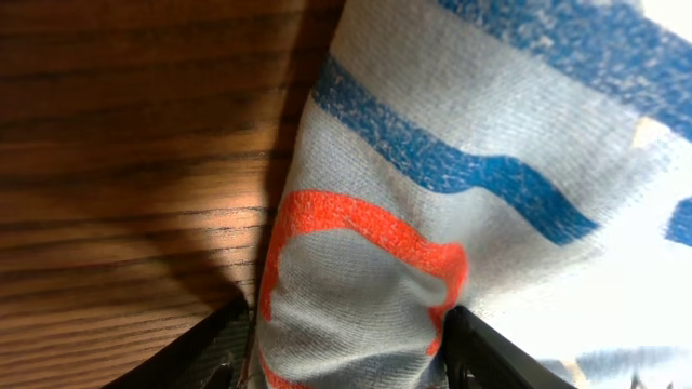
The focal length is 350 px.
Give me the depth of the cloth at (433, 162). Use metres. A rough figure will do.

Approx. 0.07 metres

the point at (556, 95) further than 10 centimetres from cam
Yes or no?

No

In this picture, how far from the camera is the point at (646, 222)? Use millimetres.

Approx. 80 millimetres

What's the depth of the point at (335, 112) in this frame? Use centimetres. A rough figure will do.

Approx. 7 centimetres

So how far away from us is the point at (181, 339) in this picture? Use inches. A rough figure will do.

Approx. 3 inches

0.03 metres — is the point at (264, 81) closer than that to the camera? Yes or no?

No

